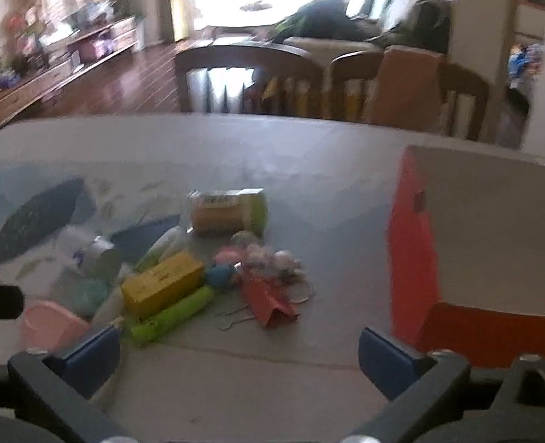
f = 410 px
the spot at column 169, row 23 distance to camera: 431.3 centimeters
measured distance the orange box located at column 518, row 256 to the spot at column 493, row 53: 185.0 centimeters
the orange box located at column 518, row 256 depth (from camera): 38.7 centimeters
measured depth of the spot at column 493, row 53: 174.7 centimeters
